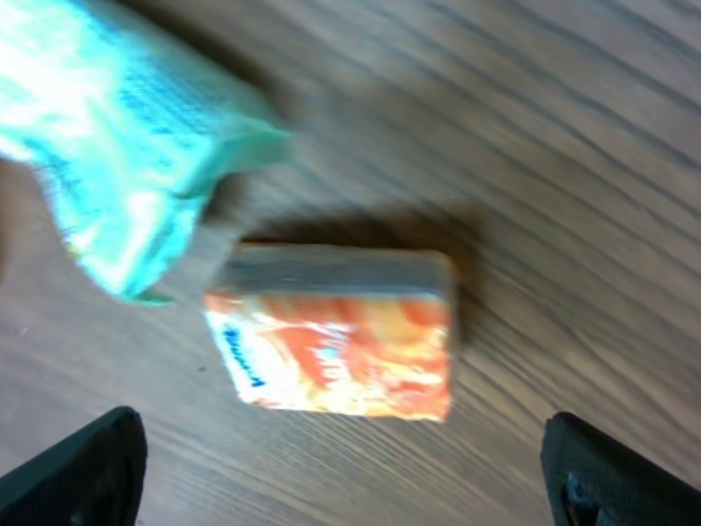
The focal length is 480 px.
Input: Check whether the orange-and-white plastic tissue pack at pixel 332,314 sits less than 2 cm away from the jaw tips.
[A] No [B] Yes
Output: [A] No
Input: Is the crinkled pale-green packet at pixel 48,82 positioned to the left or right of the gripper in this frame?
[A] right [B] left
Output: [B] left
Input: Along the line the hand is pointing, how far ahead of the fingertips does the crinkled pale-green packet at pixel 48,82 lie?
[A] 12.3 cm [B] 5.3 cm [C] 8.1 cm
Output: [B] 5.3 cm
